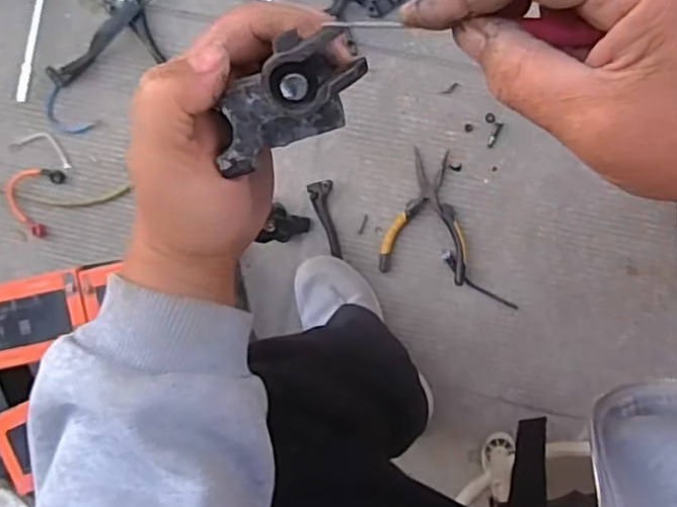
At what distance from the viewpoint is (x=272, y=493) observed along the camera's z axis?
33.9 cm

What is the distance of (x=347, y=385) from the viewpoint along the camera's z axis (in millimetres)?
545

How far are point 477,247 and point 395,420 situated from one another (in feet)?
0.791

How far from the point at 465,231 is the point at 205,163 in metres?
0.537

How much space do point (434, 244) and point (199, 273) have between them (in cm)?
50.7

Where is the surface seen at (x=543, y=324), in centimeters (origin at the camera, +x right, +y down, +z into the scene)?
(25.0, 8.6, 74.0)

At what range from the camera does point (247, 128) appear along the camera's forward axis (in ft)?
0.833

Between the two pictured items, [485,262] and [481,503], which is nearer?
[481,503]

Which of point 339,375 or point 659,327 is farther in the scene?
point 659,327

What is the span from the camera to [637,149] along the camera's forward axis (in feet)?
0.584

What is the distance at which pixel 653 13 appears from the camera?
16.2 centimetres

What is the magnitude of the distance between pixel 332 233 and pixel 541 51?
0.599m

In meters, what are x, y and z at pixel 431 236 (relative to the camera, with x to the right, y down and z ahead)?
(0.115, -0.021, 0.758)

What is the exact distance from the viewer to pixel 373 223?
775mm

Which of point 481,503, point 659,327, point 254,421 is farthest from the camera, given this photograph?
point 659,327

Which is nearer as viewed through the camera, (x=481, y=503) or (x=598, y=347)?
(x=481, y=503)

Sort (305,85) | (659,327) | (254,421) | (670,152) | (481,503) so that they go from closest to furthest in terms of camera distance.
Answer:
(670,152) → (305,85) → (254,421) → (481,503) → (659,327)

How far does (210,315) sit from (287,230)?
48.7 cm

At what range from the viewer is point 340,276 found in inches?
29.13

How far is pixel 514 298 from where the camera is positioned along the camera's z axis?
74.6cm

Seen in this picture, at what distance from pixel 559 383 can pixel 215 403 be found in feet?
1.832

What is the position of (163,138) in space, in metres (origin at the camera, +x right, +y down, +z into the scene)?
(-0.063, -0.043, 0.240)

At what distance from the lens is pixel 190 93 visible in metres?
0.235
